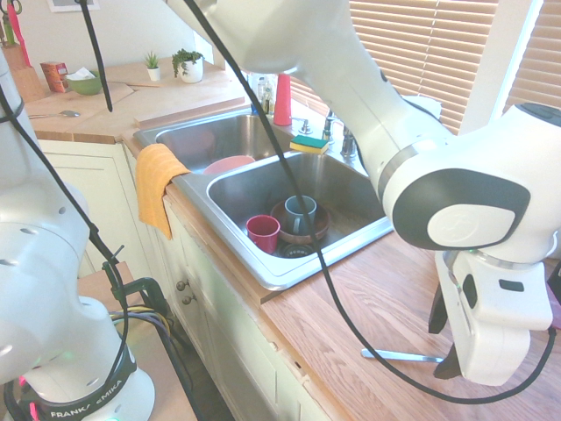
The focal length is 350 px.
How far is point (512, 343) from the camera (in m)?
0.321
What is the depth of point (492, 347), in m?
0.325
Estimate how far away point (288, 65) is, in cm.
24.6
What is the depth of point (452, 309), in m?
0.411
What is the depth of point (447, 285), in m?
0.440
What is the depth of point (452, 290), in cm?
42.0
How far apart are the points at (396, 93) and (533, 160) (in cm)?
14.3
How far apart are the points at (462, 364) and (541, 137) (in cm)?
23.5
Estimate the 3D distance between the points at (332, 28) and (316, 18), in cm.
2.9
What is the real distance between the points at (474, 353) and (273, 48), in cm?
32.7
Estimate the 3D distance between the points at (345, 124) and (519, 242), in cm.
20.1
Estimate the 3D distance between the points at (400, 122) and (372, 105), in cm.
3.4
